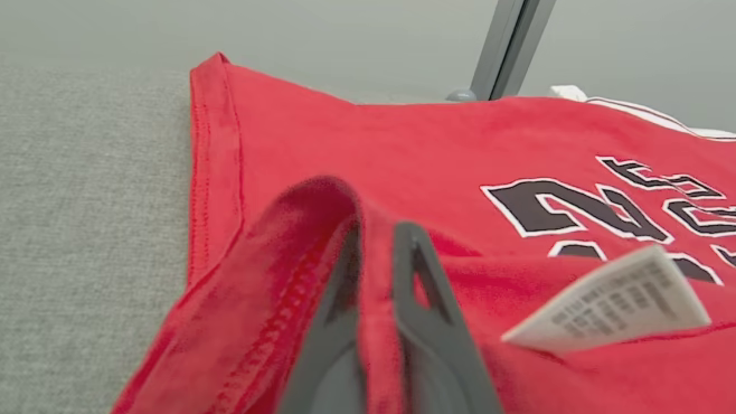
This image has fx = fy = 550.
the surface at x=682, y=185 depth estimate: 28.6 cm
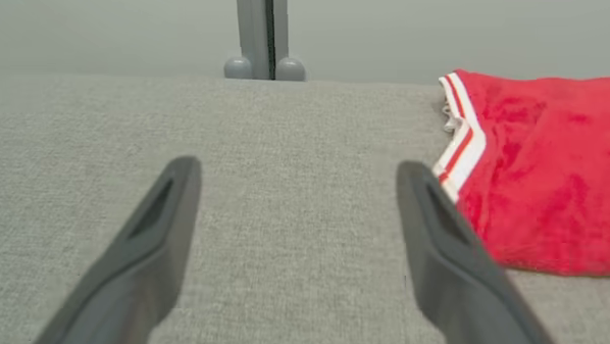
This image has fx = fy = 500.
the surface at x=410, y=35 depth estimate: 62.0 cm
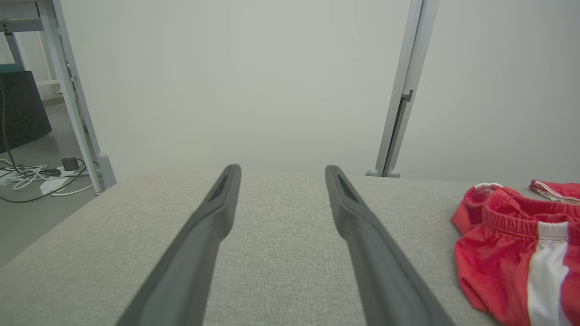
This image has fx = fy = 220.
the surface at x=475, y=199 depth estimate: 30.3 cm
